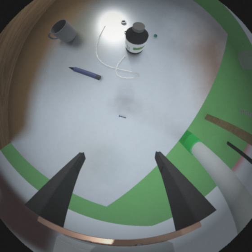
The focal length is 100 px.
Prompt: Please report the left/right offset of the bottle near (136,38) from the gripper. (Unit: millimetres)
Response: right by 38 mm

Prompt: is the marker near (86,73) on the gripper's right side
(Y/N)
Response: N

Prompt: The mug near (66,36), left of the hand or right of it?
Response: left

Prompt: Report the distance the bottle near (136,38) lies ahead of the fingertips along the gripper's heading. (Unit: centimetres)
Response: 13.5 cm

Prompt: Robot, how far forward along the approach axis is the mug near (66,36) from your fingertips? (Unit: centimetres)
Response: 20.1 cm

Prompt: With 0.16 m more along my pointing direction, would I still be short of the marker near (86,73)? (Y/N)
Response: Y

